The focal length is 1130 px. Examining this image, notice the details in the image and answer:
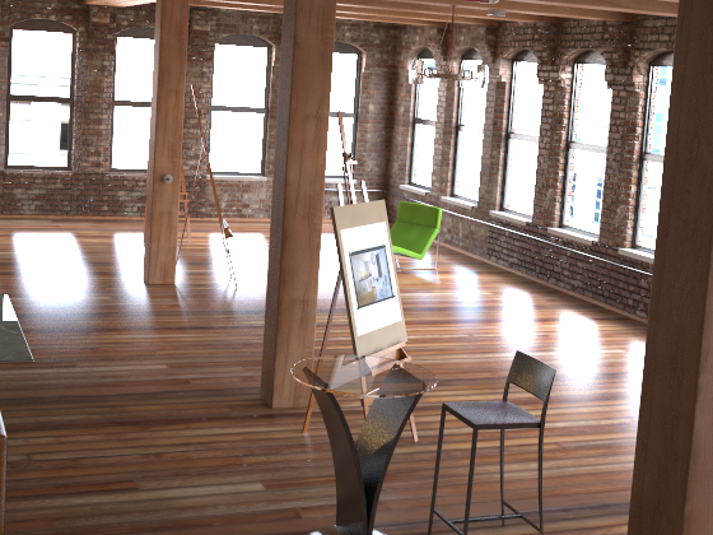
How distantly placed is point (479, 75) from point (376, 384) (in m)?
6.23

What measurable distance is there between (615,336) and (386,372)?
19.4 feet

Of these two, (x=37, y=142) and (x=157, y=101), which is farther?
(x=37, y=142)

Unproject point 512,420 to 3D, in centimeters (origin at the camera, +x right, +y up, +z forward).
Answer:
(78, -76, 571)

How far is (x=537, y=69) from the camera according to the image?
13.7m

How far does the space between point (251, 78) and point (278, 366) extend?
32.5ft

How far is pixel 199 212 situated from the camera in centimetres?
1706

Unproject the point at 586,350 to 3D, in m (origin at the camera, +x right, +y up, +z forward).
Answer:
(2.11, -0.76, 10.41)

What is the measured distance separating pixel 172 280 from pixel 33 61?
18.3 ft

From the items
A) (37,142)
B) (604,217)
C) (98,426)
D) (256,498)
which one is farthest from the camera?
(37,142)

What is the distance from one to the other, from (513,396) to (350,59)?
1001 cm

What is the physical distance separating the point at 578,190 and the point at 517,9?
2.73 meters

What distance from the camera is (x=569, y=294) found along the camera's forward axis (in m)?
13.1

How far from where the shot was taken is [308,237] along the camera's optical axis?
7.88 m

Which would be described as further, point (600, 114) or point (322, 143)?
point (600, 114)

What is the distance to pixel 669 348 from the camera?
388 centimetres

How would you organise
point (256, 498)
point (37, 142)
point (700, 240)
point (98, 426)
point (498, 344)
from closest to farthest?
point (700, 240) < point (256, 498) < point (98, 426) < point (498, 344) < point (37, 142)

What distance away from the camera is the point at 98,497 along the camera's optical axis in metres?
6.24

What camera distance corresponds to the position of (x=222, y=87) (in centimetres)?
1702

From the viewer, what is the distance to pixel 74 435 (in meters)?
7.20

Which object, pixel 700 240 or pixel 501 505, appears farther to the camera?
pixel 501 505

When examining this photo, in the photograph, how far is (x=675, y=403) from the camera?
3.86 metres

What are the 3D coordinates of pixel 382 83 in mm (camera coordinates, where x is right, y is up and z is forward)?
(415, 2923, 17772)
